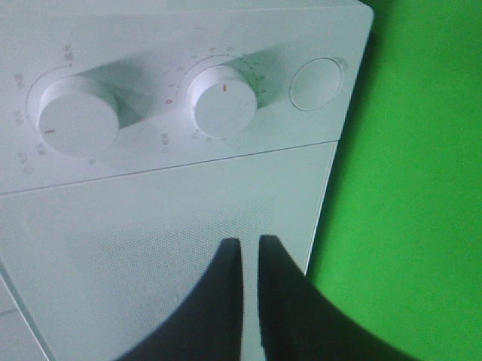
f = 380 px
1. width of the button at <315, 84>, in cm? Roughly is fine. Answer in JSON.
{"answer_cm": 3}
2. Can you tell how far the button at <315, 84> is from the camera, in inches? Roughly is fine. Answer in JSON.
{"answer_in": 9}
